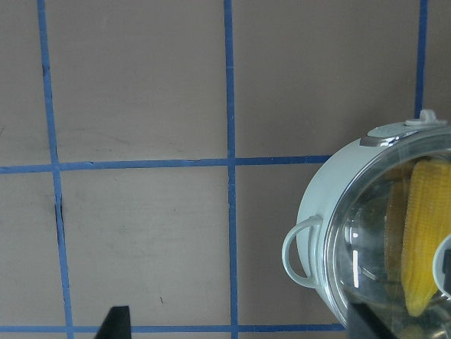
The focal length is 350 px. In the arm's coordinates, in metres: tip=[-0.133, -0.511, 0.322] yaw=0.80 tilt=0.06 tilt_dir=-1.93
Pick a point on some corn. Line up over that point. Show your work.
Corn: at (428, 218)
Going straight down, the gripper lands at: (229, 197)
Error right in the picture ≈ 0.213 m
Error up in the picture ≈ -0.009 m
Picture right, in the arm's axes = (cos(yaw), sin(yaw)) = (cos(0.80), sin(0.80)) = (0.697, 0.717)
Picture up, in the arm's axes = (-sin(yaw), cos(yaw)) = (-0.717, 0.697)
Move = error right × picture right + error up × picture up = 0.213 × (0.697, 0.717) + (-0.009) × (-0.717, 0.697) = (0.155, 0.146) m
New position = tip + move = (-0.133, -0.511) + (0.155, 0.146) = (0.022, -0.365) m
Distance to move = √(0.155² + 0.146²) = 0.213 m
Lined up before moving (within 0.02 m)? 0.213 ≥ 0.02, so no
